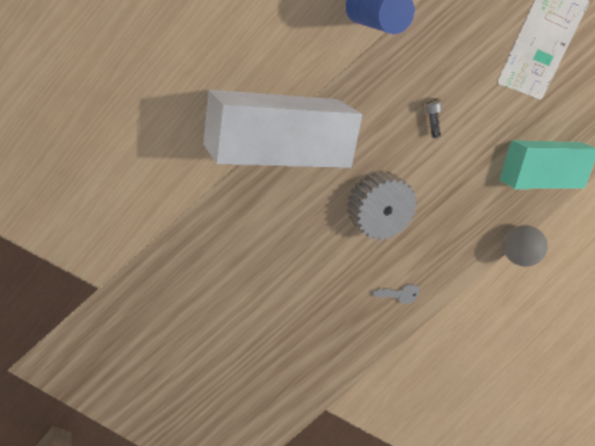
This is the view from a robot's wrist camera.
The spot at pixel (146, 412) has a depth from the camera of 50 centimeters.
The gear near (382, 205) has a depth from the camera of 47 centimeters.
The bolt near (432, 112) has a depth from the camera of 46 centimeters.
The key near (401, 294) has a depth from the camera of 55 centimeters.
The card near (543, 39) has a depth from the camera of 48 centimeters.
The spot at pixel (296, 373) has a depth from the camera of 55 centimeters.
